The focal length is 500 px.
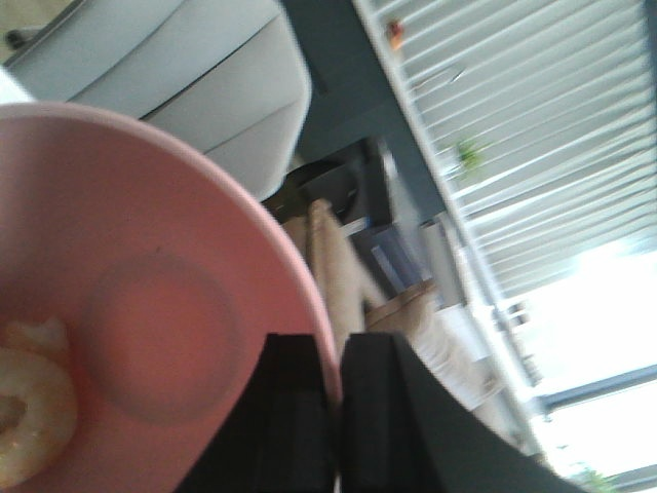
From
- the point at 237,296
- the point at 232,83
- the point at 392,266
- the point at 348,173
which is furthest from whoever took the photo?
the point at 348,173

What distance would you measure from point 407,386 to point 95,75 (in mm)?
976

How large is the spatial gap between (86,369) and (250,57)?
3.040 ft

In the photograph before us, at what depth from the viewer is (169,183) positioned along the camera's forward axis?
5.47 inches

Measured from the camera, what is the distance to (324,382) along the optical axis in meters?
0.098

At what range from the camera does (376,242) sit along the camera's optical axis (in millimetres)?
1775

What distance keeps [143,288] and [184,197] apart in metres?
0.043

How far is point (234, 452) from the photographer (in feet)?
0.249

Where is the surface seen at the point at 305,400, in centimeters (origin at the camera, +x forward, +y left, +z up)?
(9.1, 0.4, -3.0)

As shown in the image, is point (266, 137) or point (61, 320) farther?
point (266, 137)

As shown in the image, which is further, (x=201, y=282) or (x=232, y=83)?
(x=232, y=83)

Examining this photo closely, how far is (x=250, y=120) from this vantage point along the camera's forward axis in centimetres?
103.8

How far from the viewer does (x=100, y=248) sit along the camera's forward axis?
16.3 cm

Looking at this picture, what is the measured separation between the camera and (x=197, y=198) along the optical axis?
14.0 cm

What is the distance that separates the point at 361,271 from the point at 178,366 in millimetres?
1649

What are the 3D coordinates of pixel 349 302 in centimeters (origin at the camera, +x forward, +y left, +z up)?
(146.7, -7.1, -19.7)

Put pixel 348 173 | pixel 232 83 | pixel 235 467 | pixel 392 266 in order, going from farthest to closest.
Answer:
pixel 348 173 → pixel 392 266 → pixel 232 83 → pixel 235 467

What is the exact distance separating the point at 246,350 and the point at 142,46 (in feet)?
2.934

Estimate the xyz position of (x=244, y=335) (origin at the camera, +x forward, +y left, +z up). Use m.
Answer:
(0.160, 0.025, -0.032)

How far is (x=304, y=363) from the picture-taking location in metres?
0.101

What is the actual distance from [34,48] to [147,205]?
82.1 cm

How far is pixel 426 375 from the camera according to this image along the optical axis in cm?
9.3
